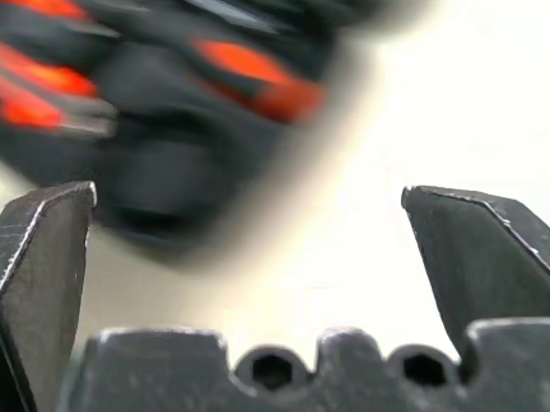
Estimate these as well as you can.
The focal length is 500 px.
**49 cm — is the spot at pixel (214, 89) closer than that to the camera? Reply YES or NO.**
YES

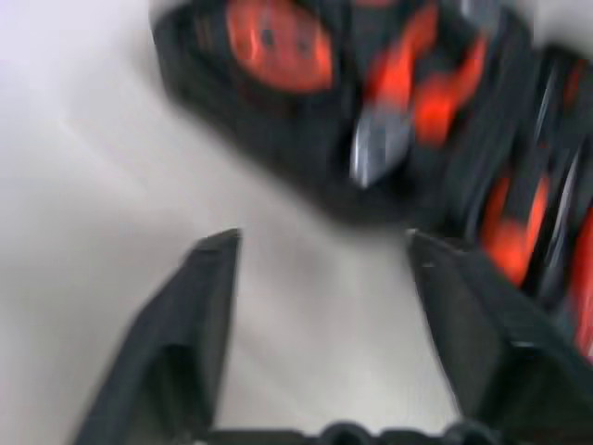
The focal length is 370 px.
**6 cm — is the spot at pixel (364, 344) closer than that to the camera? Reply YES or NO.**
NO

